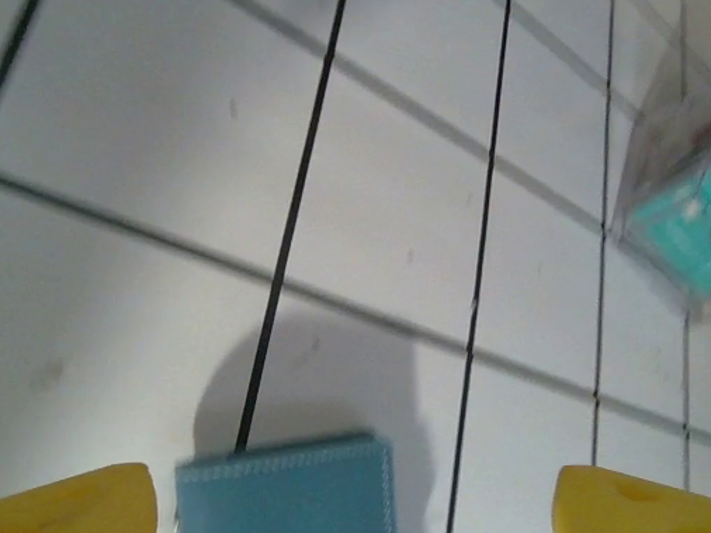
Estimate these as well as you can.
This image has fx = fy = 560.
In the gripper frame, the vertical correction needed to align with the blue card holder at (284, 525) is 64 mm down.
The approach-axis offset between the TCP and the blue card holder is 48 mm.
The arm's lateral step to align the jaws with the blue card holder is 20 mm to the left.
